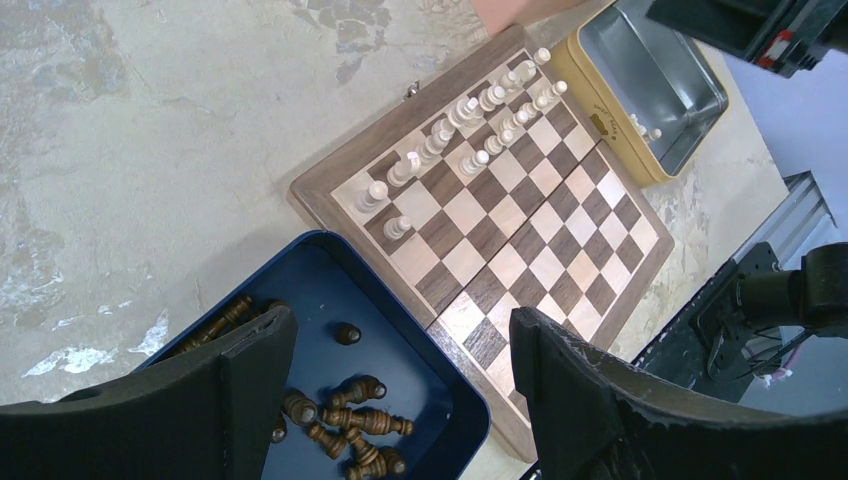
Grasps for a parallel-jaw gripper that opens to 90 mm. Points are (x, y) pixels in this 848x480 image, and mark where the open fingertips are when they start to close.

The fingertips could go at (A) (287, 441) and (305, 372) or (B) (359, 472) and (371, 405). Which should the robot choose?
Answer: A

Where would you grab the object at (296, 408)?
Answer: [[274, 405], [324, 404]]

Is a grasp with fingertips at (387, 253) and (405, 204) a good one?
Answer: Yes

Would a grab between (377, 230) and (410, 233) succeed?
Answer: Yes

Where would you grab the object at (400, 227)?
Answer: [[371, 246], [415, 211]]

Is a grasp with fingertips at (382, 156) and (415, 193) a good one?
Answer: Yes

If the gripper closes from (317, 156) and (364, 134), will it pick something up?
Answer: No

